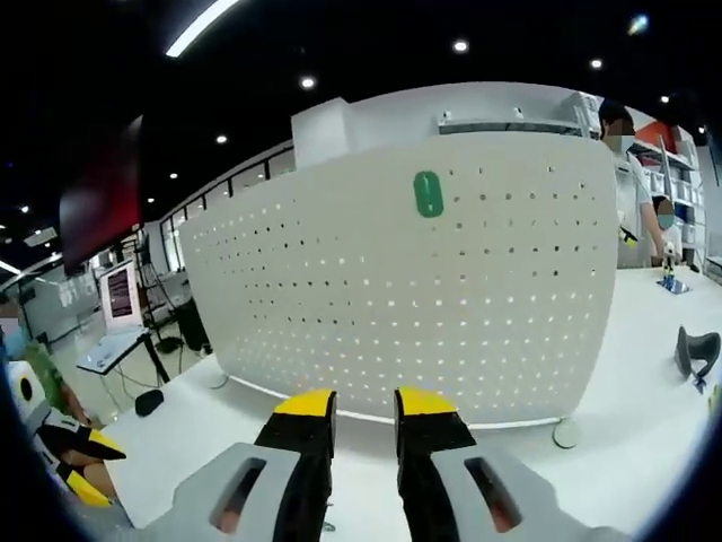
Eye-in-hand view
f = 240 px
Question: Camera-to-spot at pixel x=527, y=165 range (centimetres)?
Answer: 16.7

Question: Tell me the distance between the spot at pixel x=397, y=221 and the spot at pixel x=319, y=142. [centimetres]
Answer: 267.6

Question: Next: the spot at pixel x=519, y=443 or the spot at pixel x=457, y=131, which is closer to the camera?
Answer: spot at pixel x=519, y=443

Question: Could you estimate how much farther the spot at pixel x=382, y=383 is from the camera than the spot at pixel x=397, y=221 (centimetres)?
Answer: 7.0

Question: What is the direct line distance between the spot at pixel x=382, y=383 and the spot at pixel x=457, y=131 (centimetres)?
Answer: 224.1

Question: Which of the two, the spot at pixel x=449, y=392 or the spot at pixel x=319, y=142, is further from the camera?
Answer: spot at pixel x=319, y=142

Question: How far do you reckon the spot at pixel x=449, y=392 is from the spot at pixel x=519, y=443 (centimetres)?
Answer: 13.9

